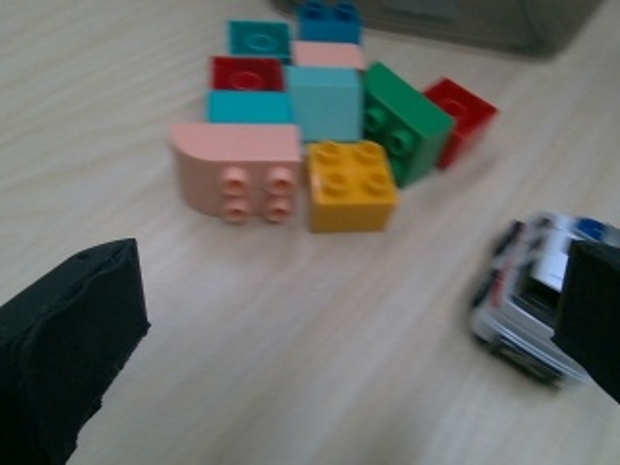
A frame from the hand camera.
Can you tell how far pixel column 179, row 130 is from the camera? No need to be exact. approx. 15 centimeters
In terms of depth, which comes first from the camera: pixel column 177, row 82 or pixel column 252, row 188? pixel column 252, row 188
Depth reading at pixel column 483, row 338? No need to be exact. approx. 14 centimeters
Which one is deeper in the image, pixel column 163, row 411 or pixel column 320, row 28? pixel column 320, row 28
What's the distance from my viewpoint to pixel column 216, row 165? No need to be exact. approx. 15 centimeters
